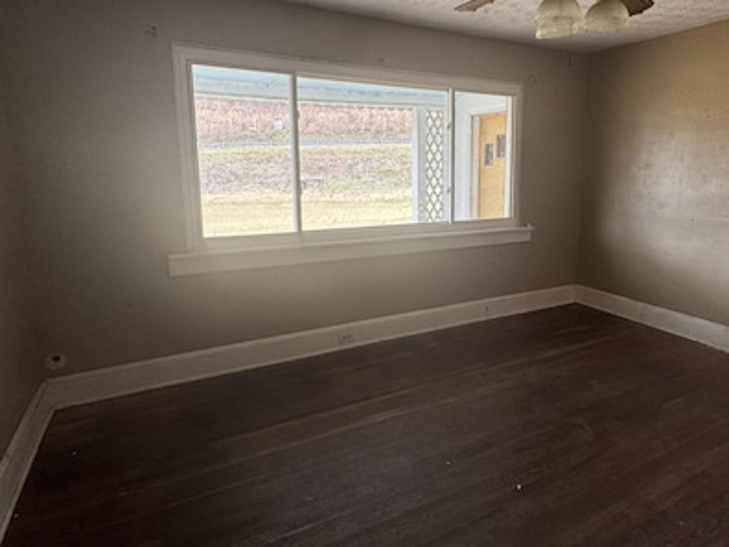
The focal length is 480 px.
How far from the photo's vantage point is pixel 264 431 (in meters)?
2.69

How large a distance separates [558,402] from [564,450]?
1.61 ft

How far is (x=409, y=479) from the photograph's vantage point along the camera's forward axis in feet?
7.24

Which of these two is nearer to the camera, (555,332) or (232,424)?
(232,424)

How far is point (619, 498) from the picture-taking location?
197 cm

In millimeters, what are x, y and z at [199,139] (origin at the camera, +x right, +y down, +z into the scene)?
(-1011, -866, 3143)

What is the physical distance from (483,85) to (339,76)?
1.31 metres

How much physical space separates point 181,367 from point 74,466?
2.88 feet

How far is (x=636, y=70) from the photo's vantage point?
381 centimetres

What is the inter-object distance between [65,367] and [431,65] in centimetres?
319

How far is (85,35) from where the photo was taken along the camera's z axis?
2775mm

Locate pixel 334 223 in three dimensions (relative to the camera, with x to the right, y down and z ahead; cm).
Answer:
(-20, -39, 361)

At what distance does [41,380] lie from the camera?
118 inches

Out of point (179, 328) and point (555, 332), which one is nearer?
point (179, 328)

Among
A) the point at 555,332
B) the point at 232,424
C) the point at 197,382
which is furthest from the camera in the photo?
the point at 555,332

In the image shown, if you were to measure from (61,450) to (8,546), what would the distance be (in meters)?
0.65

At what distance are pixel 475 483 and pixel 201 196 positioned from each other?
2356 mm

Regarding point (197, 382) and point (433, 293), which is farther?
point (433, 293)

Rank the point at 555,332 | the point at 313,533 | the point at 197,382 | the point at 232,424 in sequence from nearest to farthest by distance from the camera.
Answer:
the point at 313,533, the point at 232,424, the point at 197,382, the point at 555,332

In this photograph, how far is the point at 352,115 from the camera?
3.58 m

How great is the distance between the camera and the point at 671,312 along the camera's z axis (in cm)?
380

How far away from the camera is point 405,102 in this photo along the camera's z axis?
380 centimetres

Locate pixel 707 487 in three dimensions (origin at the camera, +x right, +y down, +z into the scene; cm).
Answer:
(152, 94, 197)
